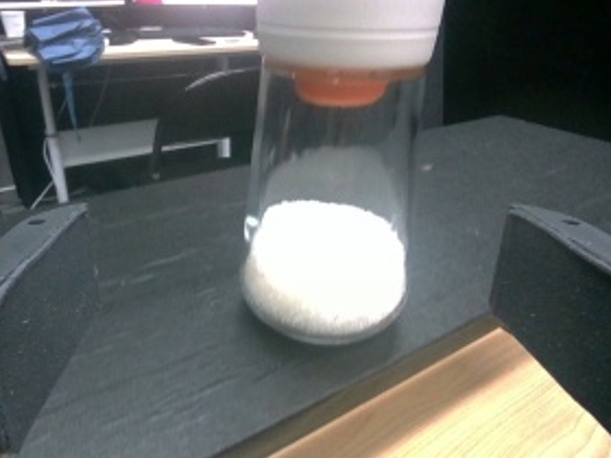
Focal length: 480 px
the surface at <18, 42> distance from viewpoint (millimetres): 1339
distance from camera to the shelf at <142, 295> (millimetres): 179
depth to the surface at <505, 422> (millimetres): 359
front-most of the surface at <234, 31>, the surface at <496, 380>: surface at <496, 380>
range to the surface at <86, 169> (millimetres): 1991
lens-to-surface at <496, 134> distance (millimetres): 405
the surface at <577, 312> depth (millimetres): 84
